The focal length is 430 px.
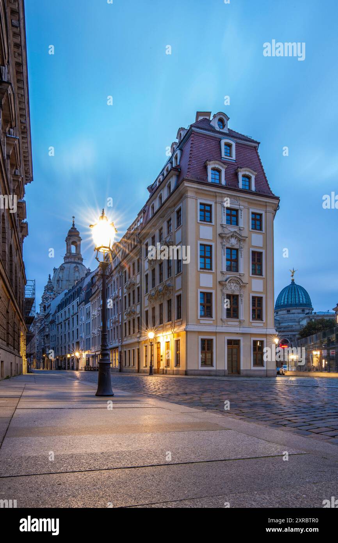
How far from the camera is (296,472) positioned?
3527 mm

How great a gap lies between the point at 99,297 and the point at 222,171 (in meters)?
42.8

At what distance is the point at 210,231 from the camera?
1346 inches

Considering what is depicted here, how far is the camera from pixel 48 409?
7520mm

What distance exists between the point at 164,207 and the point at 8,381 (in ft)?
79.2

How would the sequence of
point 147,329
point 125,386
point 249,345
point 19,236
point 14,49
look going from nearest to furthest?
1. point 125,386
2. point 14,49
3. point 19,236
4. point 249,345
5. point 147,329

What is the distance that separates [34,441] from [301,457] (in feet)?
9.11

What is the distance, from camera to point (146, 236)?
45719 mm

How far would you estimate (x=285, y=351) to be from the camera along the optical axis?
244 feet

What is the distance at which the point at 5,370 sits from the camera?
18.8 meters

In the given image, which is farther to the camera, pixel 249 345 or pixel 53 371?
pixel 53 371

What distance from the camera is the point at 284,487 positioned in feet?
10.2

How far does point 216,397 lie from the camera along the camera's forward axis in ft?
37.7

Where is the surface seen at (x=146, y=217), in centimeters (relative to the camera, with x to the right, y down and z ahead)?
(-251, -595, 4681)

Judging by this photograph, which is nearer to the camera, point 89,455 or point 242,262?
point 89,455

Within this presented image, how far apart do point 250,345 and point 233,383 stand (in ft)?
49.0

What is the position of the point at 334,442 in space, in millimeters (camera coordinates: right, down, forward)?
(1989, 2045, 5105)

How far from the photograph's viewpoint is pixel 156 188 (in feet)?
137

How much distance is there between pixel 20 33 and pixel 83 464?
21519 mm

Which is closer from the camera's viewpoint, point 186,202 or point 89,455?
point 89,455

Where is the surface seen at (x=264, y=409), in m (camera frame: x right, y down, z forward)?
(1.92, 2.78, 8.60)

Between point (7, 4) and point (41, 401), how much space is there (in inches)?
657

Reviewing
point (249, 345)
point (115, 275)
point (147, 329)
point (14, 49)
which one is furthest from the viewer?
point (115, 275)
